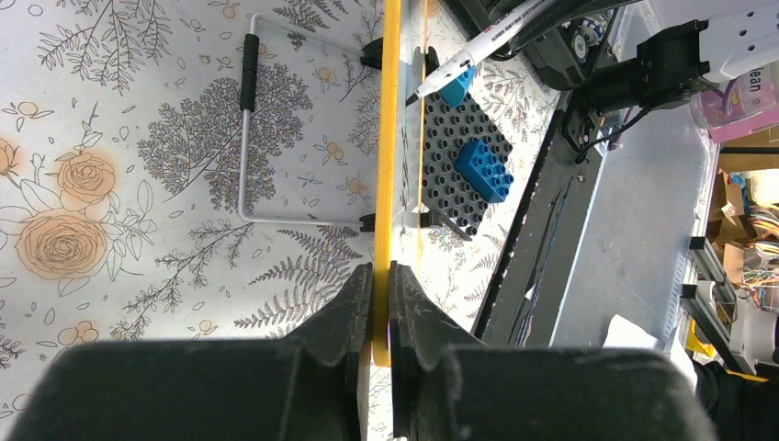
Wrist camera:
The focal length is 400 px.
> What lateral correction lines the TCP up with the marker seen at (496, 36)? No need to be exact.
0.05 m to the right
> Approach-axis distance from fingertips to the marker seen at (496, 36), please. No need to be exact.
0.09 m
